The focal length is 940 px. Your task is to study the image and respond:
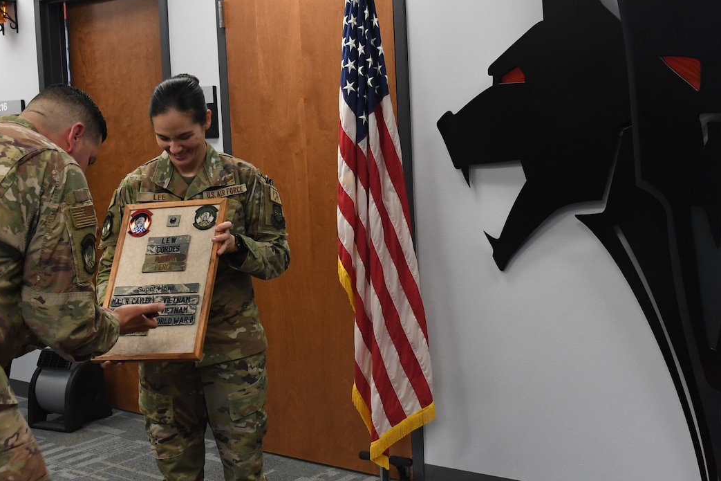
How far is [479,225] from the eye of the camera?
3.63 metres

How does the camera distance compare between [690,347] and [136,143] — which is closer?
[690,347]

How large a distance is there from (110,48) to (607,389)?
3193mm

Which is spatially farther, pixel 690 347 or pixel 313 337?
pixel 313 337

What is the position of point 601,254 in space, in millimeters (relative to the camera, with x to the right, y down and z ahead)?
(861, 49, 3325)

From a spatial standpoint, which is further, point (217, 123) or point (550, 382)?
point (217, 123)

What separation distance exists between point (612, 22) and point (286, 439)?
2.35 m

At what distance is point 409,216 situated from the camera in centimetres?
368

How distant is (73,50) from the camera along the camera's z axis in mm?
5277

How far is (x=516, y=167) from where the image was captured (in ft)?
11.5

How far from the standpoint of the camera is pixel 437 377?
3834 mm

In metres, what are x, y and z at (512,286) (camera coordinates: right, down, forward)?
(0.58, 0.18, 3.56)

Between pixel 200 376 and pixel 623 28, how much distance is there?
179cm

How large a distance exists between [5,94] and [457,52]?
3.08m

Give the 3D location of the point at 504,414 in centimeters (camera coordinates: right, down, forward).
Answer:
(56, 67, 365)

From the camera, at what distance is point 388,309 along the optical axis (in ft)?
11.9

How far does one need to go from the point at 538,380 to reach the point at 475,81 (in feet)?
3.80

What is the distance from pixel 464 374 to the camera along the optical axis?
12.3 ft

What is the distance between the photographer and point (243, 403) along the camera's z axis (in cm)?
284

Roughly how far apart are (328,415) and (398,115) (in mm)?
1363

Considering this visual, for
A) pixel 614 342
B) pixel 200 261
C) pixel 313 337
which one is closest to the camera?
pixel 200 261

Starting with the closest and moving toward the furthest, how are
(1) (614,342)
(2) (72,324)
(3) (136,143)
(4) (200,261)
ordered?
1. (2) (72,324)
2. (4) (200,261)
3. (1) (614,342)
4. (3) (136,143)

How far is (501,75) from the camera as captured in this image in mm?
3492
